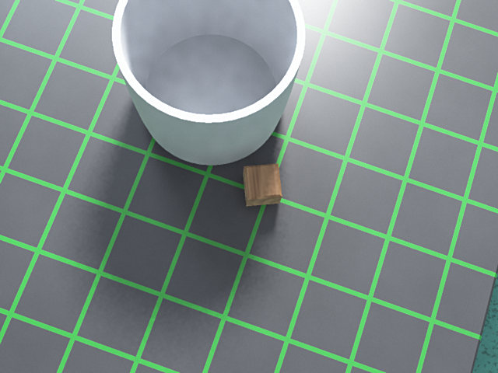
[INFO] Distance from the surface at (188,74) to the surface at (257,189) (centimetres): 9.4
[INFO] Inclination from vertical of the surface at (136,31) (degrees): 1
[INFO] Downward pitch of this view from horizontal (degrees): 76
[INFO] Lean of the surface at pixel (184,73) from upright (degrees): 90
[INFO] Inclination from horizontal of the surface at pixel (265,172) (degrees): 0
